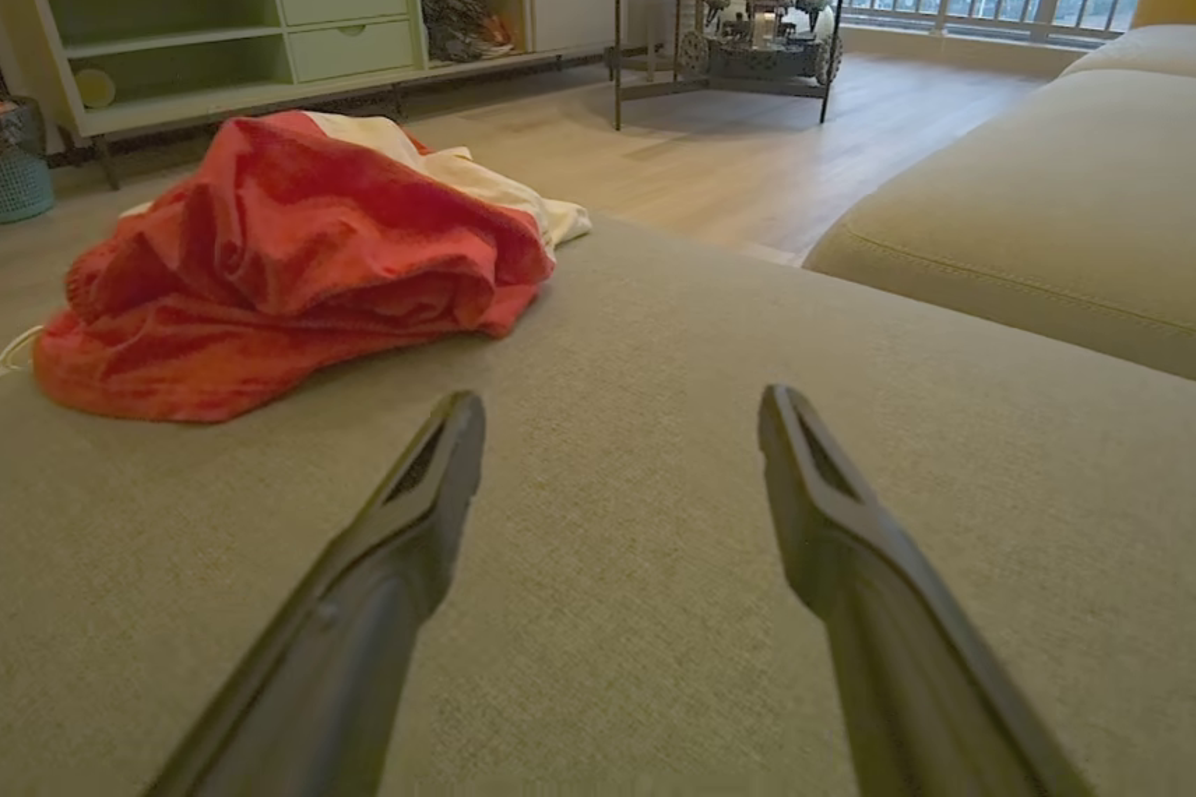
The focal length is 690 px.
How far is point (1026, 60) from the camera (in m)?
3.260
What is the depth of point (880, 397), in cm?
31.0
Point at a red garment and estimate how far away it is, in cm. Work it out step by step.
Position in the image: (308, 261)
Edges: (234, 119), (310, 371)
Span in pixels = √((310 - 234)² + (371 - 119)²) = 263 px
Actual span ≈ 11.9 cm
Distance from the camera = focal length · actual span / span in pixels = 690 · 11.9 / 263 = 31.2 cm
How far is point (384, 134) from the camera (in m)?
0.400
